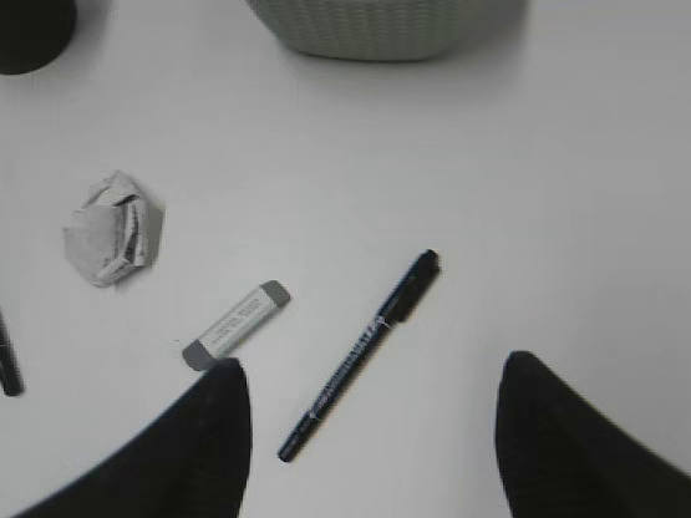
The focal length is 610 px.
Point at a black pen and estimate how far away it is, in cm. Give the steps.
Pixel: (421, 274)
Endpoints: (283, 459), (436, 255)
Apparent size = √((436 − 283)² + (459 − 255)²) = 255 px
Real size ≈ 13.6 cm
Depth = focal length × real size / apparent size = 610 × 13.6 / 255 = 32.5 cm
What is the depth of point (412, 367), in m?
0.332
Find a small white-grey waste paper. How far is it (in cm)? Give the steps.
Pixel: (111, 237)
Endpoints: (75, 268), (148, 199)
Apparent size = √((148 − 75)² + (268 − 199)²) = 100 px
Real size ≈ 5.7 cm
Depth = focal length × real size / apparent size = 610 × 5.7 / 100 = 34.8 cm
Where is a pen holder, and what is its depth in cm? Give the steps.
Pixel: (355, 30)
Endpoints: (272, 30), (465, 30)
Apparent size = 465 − 272 = 193 px
Real size ≈ 11.1 cm
Depth = focal length × real size / apparent size = 610 × 11.1 / 193 = 35.1 cm
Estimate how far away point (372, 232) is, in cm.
35.2
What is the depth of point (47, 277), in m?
0.356
